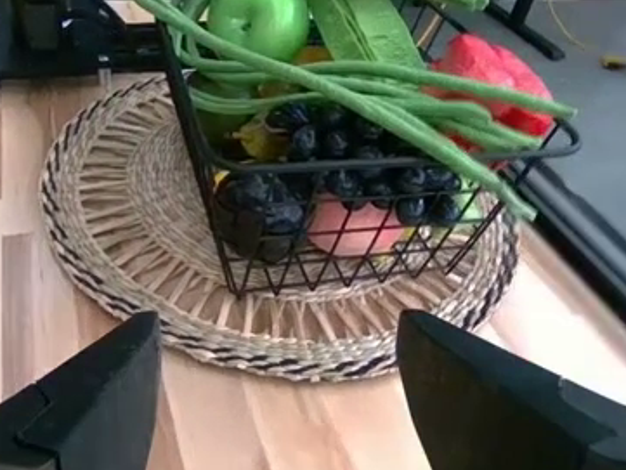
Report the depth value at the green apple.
16.5 inches

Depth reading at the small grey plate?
Small grey plate not found

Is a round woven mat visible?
Yes

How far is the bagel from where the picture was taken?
Not in this picture

